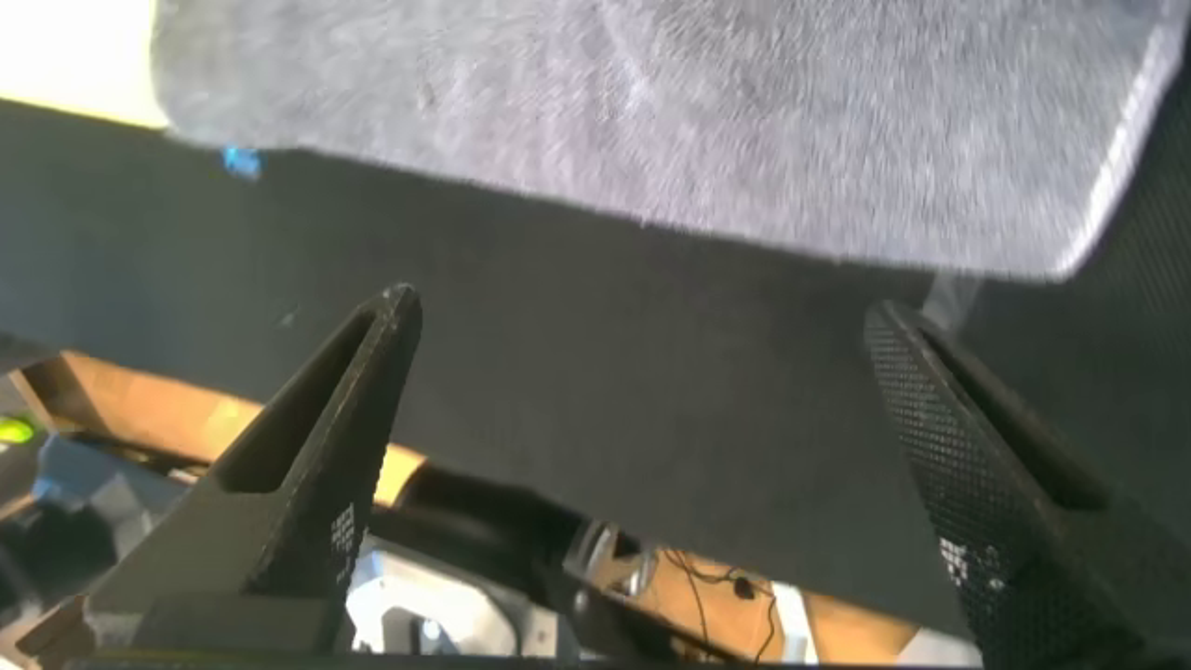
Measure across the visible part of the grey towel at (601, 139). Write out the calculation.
True size ≈ 32.1 cm
Edge pixels: (187, 139), (1141, 139)
Size in pixels = 1141 - 187 = 954 px
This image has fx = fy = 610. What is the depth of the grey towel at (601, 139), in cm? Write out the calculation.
Depth = focal length · true size / size in pixels = 610 · 32.1 / 954 = 20.5 cm
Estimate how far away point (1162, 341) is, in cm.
18.7
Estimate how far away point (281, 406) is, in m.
0.091
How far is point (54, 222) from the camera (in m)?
0.390
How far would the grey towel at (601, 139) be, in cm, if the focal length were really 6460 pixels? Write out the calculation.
Depth = focal length · true size / size in pixels = 6460 · 32.1 / 954 = 217.4 cm
